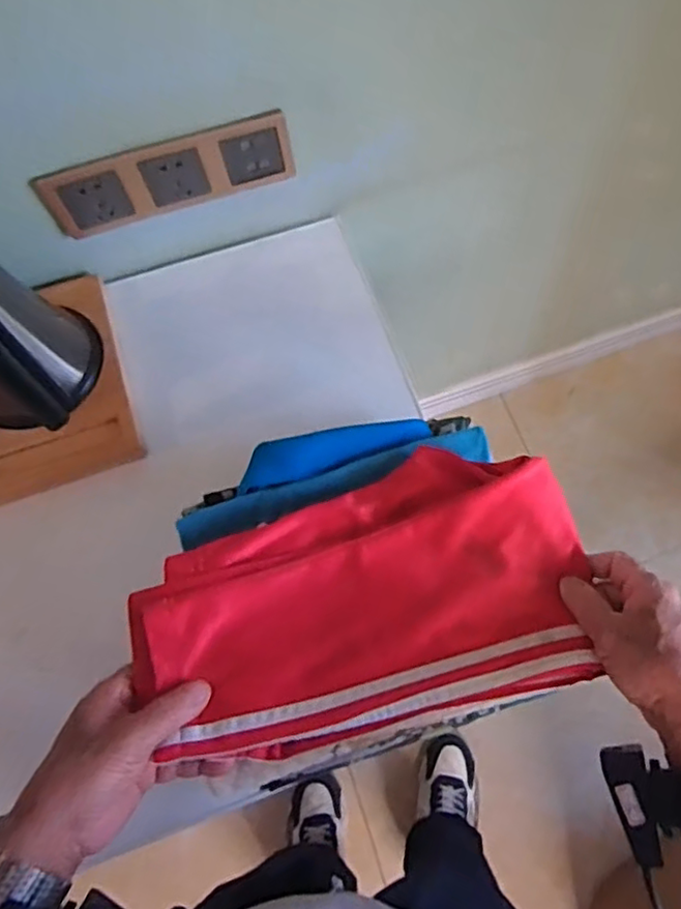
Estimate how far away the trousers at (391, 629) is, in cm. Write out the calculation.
Opposite edges: (132, 681), (581, 540)
Actual size: about 36.4 cm
Size in the image = sqrt((581 - 132)^2 + (681 - 540)^2) = 471 px
Focal length: about 660 px
Distance from the camera = focal length * actual size / size in the image = 660 * 36.4 / 471 = 51.0 cm
